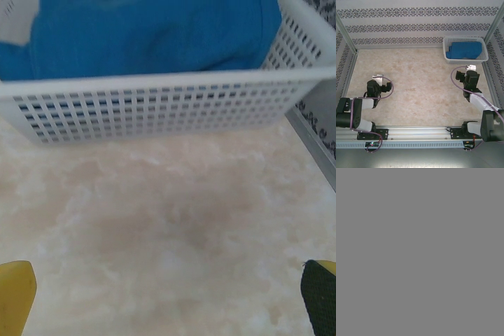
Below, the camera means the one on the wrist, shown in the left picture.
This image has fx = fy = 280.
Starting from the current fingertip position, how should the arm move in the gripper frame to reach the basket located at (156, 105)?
left: 1.2 cm, up: 1.8 cm, forward: 18.0 cm
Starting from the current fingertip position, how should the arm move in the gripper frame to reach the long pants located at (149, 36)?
left: 1.8 cm, up: 7.5 cm, forward: 21.2 cm
